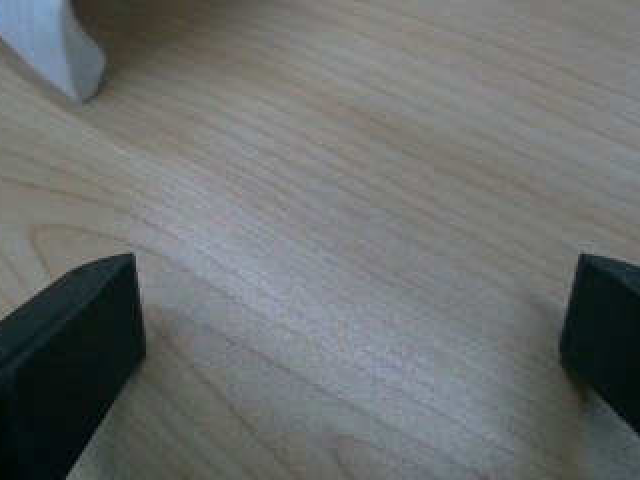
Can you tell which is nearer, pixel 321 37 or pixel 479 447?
pixel 479 447

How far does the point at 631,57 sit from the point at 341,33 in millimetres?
92

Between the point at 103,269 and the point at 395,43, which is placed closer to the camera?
the point at 103,269

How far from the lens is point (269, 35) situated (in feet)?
0.46

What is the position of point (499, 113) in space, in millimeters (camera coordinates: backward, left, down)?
(-127, -52, -37)

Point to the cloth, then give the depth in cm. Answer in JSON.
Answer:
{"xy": [41, 35], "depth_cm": 11.3}

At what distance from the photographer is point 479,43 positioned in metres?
0.14

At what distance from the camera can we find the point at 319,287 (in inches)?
4.05

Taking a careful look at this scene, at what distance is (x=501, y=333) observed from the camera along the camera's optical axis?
9.9 cm

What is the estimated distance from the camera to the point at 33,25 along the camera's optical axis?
0.368ft

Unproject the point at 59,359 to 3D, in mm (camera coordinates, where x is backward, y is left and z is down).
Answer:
(-61, 37, 17)

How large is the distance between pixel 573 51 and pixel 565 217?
6.4 centimetres

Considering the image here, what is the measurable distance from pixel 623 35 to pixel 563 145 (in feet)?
0.18

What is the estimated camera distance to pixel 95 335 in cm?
6.9

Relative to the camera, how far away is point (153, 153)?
0.12m

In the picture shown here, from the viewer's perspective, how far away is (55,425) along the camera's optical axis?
0.199ft

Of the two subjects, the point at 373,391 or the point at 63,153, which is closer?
the point at 373,391

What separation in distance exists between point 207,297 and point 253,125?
0.172 ft
